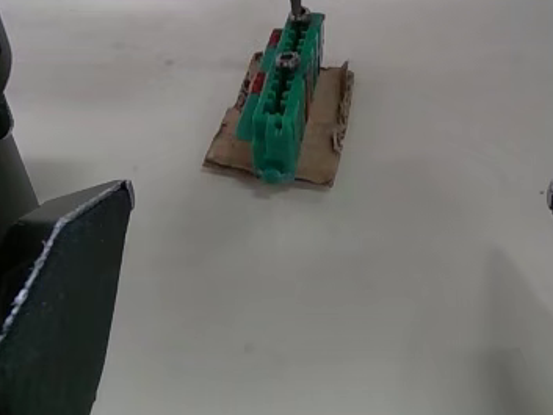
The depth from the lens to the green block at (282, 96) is 5 inches.
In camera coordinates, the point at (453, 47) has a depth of 6 inches.
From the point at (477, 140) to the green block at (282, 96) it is 2 inches.
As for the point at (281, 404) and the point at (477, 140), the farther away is the point at (477, 140).
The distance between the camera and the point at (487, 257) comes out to 5 inches.
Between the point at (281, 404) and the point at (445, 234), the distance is 2 inches.
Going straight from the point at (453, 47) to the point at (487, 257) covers 3 inches.
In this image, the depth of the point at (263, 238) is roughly 5 inches.
